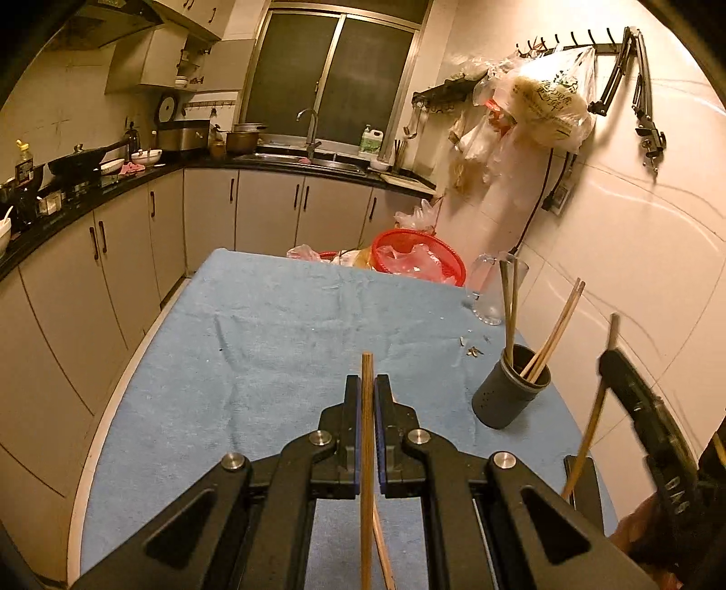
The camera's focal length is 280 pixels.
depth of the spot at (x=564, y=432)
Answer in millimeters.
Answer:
352
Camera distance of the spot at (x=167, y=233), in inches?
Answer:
47.8
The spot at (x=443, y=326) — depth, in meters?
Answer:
0.523
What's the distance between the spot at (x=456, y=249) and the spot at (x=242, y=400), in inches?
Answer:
42.6
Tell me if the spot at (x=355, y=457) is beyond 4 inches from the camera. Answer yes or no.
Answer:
No
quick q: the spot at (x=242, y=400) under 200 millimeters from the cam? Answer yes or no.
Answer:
No
